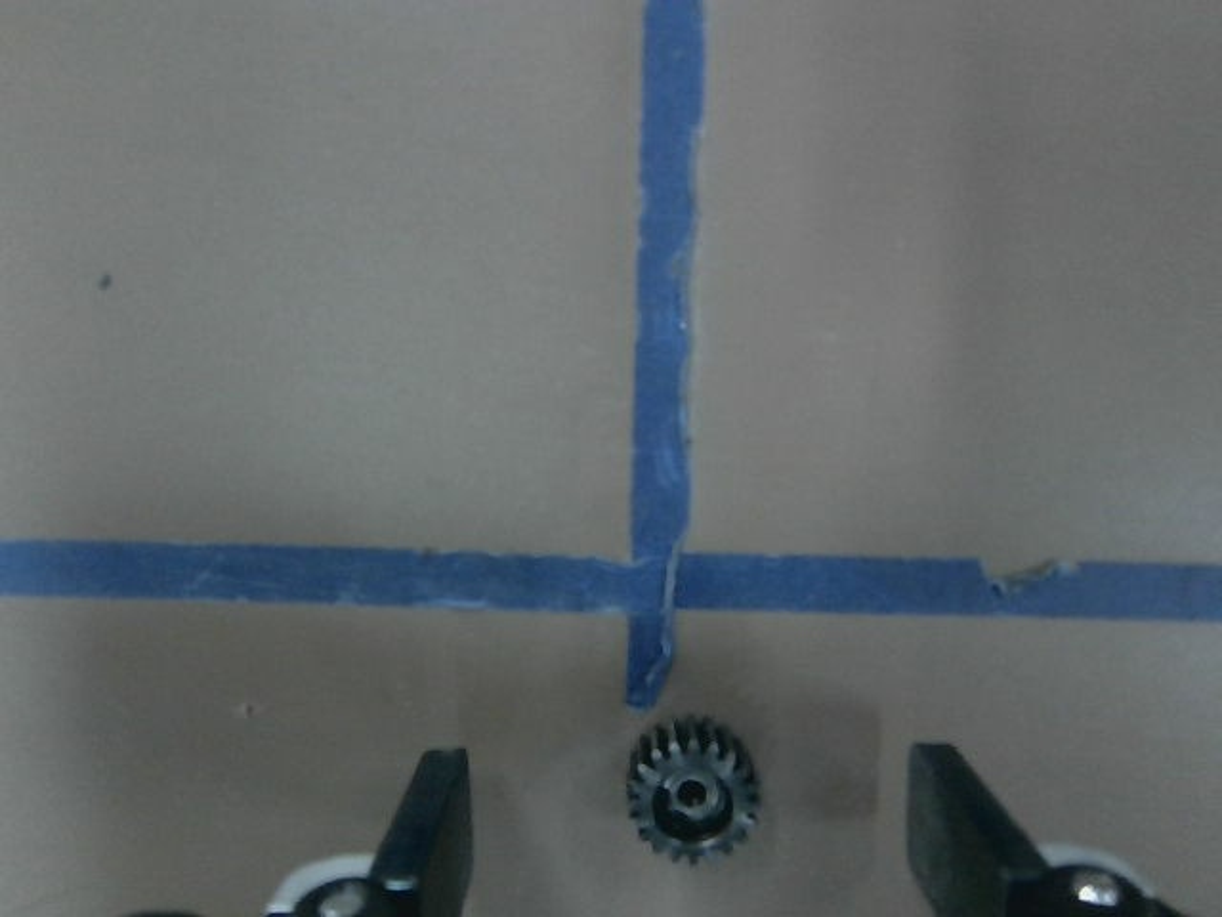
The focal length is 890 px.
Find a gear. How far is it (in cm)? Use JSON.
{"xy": [694, 788], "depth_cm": 16.4}
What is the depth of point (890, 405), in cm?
15.1
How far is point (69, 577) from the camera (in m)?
0.156
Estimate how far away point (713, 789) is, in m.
0.164
